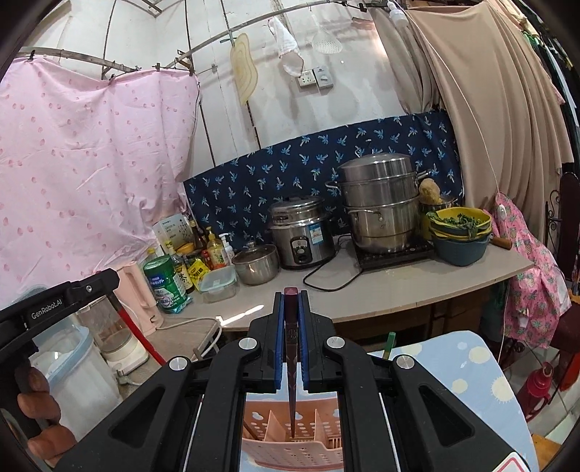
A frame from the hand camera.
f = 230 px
Toward the steel pot near (256, 264), the basket near (317, 433) needs a camera-frame move of 16.4 centimeters to the left, 16.7 centimeters up and 63.0 centimeters forward.
Sliding the rice cooker over to the basket near (317, 433) would move it in the image in this vertical direction: down.
the rice cooker is the destination; in depth from the camera, the basket near (317, 433) goes farther
